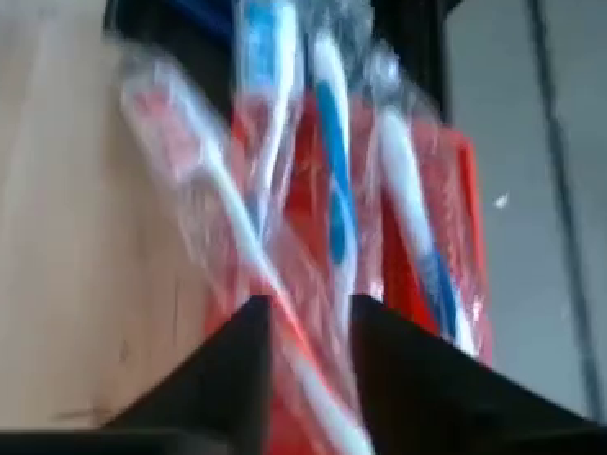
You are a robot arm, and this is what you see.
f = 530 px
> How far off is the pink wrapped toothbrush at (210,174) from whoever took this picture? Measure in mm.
167 mm from the camera.
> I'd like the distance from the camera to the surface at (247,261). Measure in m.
Maybe 0.171 m.
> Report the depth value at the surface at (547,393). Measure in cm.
Maybe 151.8 cm.
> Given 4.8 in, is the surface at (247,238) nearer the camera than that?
No.
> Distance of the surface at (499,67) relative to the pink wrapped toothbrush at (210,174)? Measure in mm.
Estimated: 1879 mm.
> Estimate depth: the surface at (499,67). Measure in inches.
The camera is 72.2 in from the surface at (499,67).
